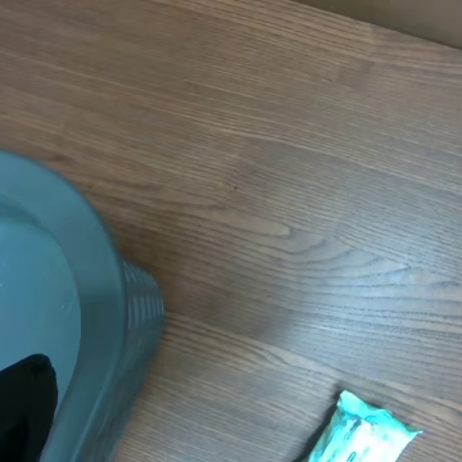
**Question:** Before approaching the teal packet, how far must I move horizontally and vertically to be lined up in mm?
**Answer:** 90 millimetres right / 269 millimetres down

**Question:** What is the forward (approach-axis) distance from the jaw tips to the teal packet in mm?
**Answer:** 192 millimetres

